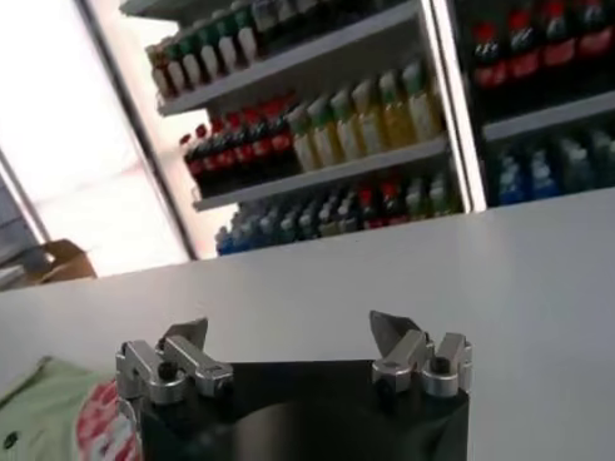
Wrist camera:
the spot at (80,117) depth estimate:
230.5 cm
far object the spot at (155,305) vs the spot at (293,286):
The spot at (155,305)
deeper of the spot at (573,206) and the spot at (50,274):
The spot at (50,274)
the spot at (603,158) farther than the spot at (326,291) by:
65.4 cm
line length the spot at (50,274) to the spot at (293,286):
255.4 cm
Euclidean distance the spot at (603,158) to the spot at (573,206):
82.9 cm
